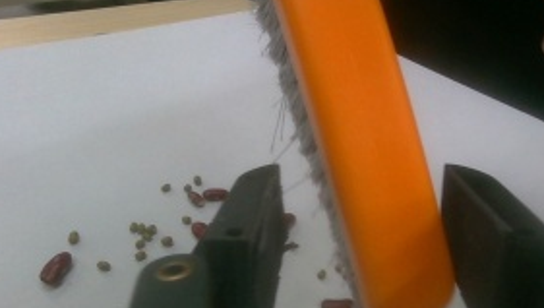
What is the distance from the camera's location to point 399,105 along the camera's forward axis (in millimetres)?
94

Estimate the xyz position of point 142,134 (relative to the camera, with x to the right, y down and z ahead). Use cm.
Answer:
(-8.5, -1.3, 29.3)

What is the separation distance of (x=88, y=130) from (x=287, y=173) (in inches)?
5.18

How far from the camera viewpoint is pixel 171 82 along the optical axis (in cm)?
35.6

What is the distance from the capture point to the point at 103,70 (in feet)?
1.157

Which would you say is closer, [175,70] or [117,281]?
[117,281]

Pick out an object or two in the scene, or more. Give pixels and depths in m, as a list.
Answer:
- orange brush (366,134): 0.094 m

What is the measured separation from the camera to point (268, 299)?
0.082m

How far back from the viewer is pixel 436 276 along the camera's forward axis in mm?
80

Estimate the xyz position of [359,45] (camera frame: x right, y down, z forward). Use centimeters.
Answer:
(2.0, -2.5, 9.5)

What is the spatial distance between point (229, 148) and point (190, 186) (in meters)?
0.050

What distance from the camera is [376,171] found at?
9.4cm

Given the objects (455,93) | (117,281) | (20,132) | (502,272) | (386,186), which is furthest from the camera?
(455,93)

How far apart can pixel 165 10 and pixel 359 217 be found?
49.5 centimetres

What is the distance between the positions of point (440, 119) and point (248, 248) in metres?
0.357

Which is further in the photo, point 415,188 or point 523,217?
point 415,188

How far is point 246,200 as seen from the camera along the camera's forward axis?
0.284ft

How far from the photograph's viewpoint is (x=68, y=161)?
26.1cm
